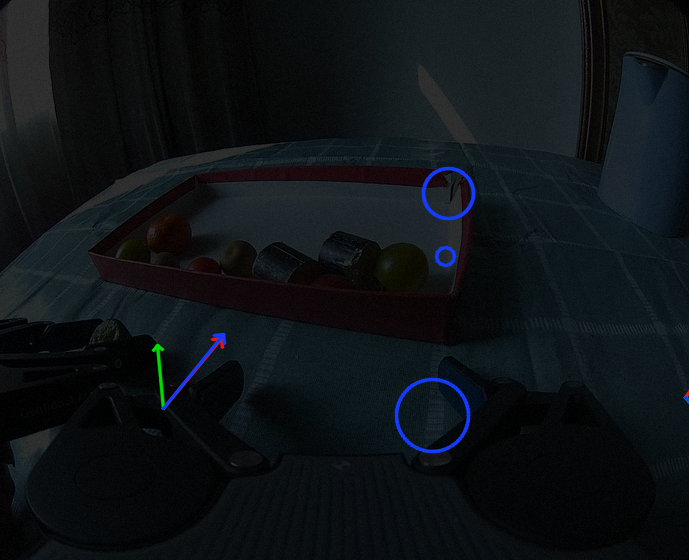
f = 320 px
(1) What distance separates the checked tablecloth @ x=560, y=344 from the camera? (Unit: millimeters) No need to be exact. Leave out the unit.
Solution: 155
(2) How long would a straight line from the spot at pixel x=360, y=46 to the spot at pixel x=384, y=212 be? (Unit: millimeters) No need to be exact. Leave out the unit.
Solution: 967
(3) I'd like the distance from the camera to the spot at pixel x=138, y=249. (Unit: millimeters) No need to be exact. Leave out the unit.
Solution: 241
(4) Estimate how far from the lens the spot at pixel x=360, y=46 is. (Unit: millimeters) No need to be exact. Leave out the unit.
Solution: 890
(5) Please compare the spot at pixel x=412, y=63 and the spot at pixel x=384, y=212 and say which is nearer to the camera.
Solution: spot at pixel x=384, y=212
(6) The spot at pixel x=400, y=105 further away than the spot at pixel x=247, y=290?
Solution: yep
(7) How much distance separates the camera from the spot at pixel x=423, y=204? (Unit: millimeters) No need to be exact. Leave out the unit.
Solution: 303
